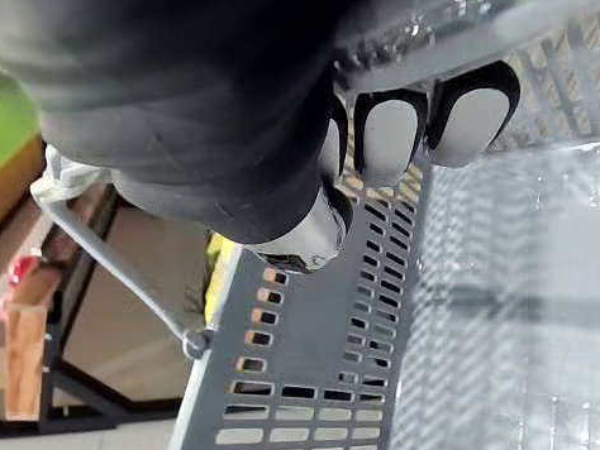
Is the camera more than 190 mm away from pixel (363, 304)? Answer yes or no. yes
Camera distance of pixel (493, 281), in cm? Somewhere near 28.3 cm.
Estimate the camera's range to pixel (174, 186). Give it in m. That's 0.071 m.
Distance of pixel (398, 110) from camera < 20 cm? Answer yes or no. yes
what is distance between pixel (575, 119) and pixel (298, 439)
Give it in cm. Around 28.4 cm.
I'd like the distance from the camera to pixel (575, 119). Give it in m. Maybe 0.256 m.
